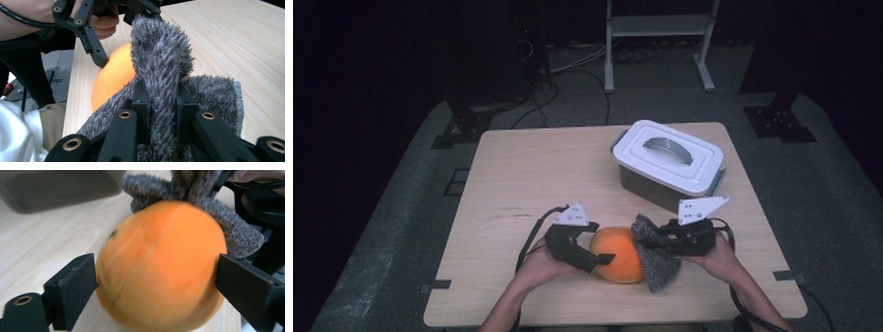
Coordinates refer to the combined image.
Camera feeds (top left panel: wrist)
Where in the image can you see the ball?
(112, 75)

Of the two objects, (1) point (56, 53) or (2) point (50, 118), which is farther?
(1) point (56, 53)

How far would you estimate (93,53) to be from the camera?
0.15m

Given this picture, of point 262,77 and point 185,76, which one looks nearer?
point 185,76

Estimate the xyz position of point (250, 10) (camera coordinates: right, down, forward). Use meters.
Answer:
(0.326, -0.212, 0.443)

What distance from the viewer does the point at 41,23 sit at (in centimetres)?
29.3

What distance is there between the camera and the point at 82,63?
13.10 inches

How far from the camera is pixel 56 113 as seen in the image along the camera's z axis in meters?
0.34

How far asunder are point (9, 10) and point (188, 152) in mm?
365

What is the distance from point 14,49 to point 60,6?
315 mm

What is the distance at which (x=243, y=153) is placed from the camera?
4.7 centimetres

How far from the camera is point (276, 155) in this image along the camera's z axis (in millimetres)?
49

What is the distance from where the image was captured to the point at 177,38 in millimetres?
86

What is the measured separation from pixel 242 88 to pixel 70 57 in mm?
1644

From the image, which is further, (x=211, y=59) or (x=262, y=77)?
(x=211, y=59)

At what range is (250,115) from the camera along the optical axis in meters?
0.21

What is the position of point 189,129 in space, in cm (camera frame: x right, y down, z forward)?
(2.3, 2.4, 7.2)

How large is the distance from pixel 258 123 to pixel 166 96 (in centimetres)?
19.4
